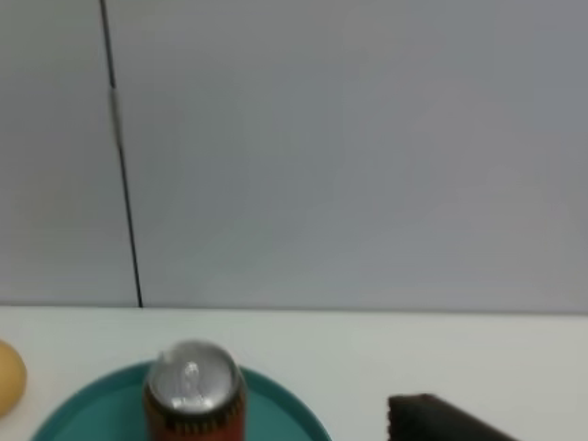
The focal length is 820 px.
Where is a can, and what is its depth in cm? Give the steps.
Pixel: (195, 385)
Opposite edges: (147, 425), (244, 425)
Size in the image = 244 − 147 = 97 px
Real size ≈ 5.6 cm
Distance = focal length × real size / size in the image = 820 × 5.6 / 97 = 47.3 cm
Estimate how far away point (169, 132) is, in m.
0.537
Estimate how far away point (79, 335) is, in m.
0.644
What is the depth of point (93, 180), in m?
0.573
